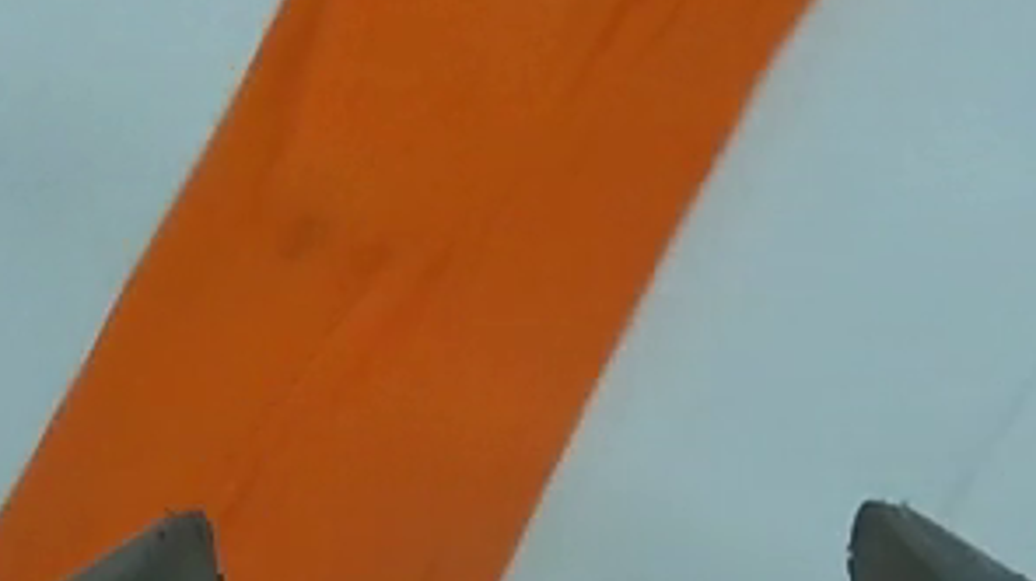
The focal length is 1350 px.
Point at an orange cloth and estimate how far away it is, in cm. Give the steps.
Pixel: (358, 334)
Endpoints: (103, 331), (511, 547)
Size in the image = √((511 - 103)² + (547 - 331)²) = 462 px
Physical size ≈ 17.9 cm
Distance from the camera = focal length × physical size / size in the image = 1350 × 17.9 / 462 = 52.3 cm
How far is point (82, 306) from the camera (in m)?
0.529
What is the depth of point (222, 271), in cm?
52.7
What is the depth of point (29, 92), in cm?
56.0
